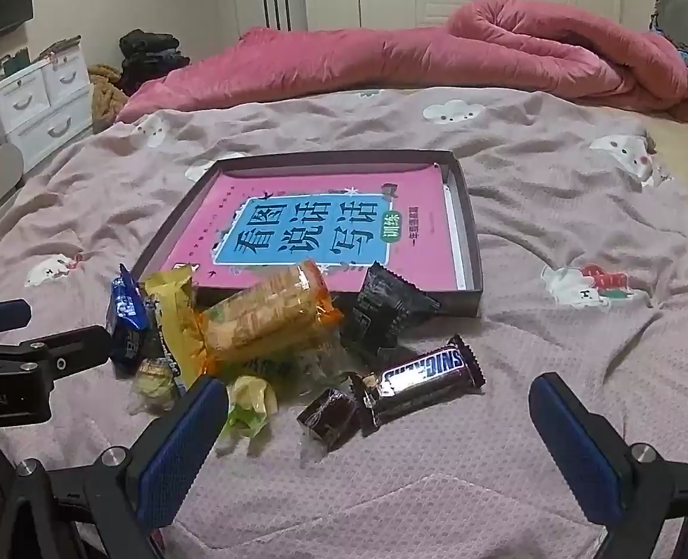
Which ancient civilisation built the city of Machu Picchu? Machu Picchu was built by the Inca.
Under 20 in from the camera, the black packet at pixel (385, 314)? Yes
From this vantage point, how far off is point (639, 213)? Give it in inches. 12.0 in
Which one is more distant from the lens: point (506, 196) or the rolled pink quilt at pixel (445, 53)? The rolled pink quilt at pixel (445, 53)
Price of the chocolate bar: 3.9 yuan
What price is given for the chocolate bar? 3.9 yuan
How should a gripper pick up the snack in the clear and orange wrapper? Grip it gently around the middle so the food inside isn't crushed.
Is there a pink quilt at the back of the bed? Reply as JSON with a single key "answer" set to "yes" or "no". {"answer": "yes"}
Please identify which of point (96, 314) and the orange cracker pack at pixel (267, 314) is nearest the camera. The orange cracker pack at pixel (267, 314)
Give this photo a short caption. Snacks and a tray on a bed
